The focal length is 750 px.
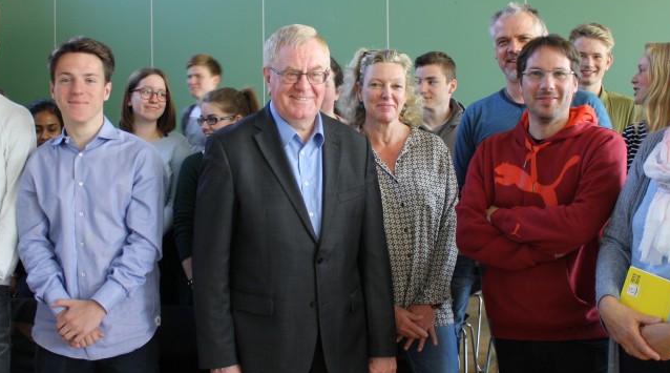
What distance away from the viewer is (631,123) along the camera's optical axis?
3.45 meters

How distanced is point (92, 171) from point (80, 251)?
0.77ft

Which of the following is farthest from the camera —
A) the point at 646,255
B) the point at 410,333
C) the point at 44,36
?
the point at 44,36

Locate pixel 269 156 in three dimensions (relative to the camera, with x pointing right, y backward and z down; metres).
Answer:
(-0.17, -1.96, -0.08)

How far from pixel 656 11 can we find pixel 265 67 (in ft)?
14.3

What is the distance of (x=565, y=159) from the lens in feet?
7.00

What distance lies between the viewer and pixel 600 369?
2.09m

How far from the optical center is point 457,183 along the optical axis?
2.47m

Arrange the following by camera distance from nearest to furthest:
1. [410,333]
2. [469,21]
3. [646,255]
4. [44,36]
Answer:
[646,255] < [410,333] < [469,21] < [44,36]

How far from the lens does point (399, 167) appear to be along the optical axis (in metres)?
2.36

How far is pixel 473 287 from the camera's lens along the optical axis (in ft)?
11.1

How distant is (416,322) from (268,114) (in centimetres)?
80

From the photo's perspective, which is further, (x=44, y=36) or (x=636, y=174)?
(x=44, y=36)

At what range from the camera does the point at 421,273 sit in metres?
2.35

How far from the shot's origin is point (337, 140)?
2.07 meters

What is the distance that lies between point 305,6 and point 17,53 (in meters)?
3.43

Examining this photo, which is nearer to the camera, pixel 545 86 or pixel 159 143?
pixel 545 86

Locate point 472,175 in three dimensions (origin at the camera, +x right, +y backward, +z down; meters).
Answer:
(0.41, -2.29, -0.03)

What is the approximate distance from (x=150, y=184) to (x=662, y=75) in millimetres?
1701

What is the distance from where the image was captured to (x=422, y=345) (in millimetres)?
2334

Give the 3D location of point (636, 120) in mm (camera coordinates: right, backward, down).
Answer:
(1322, -3355, -289)

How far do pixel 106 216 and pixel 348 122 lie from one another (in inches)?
35.1

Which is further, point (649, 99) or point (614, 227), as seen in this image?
point (649, 99)
